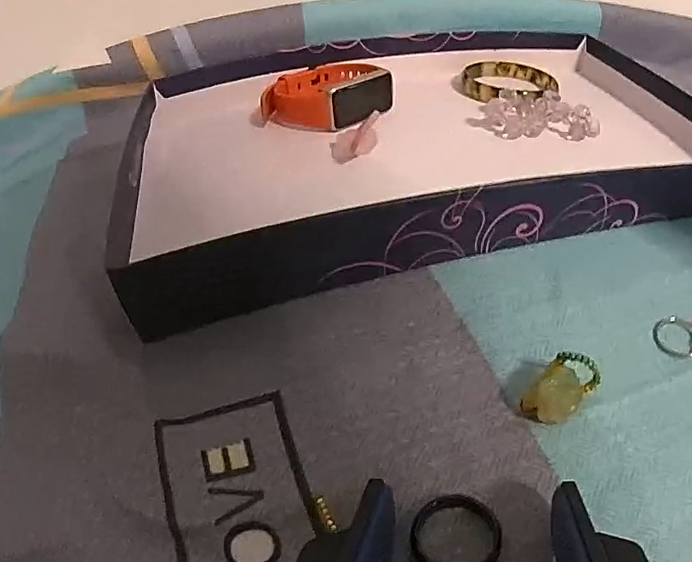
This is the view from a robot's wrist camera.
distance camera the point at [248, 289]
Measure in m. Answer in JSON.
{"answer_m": 0.170}
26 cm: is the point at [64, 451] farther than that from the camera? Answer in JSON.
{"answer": false}
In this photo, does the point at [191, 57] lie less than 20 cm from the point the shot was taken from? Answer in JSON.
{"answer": false}
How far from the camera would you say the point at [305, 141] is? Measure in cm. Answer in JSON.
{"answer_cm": 26.0}
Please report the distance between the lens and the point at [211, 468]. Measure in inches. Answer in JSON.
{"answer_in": 5.2}
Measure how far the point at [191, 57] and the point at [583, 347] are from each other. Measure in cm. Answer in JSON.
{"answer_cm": 32.4}
